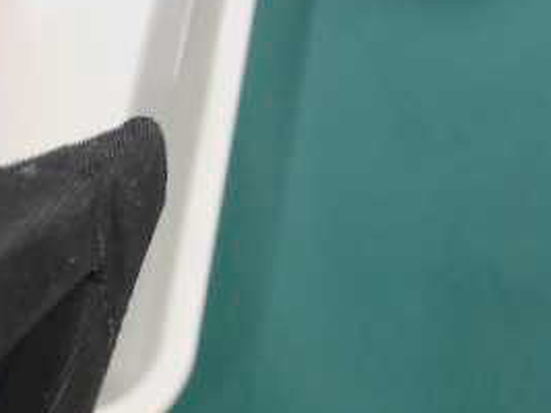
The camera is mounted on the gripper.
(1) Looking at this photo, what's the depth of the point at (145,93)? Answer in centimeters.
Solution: The camera is 45.0 centimeters from the point at (145,93).
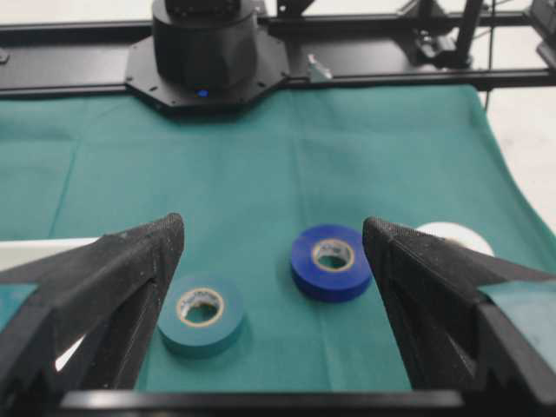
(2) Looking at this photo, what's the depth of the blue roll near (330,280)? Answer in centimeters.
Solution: The camera is 47.2 centimeters from the blue roll near (330,280).
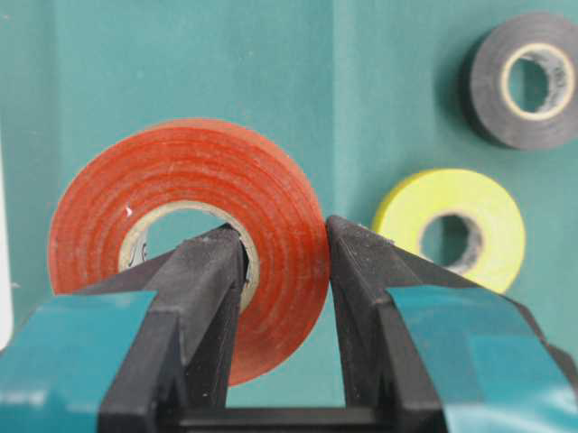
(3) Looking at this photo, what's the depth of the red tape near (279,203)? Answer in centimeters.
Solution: The camera is 14.1 centimeters from the red tape near (279,203).
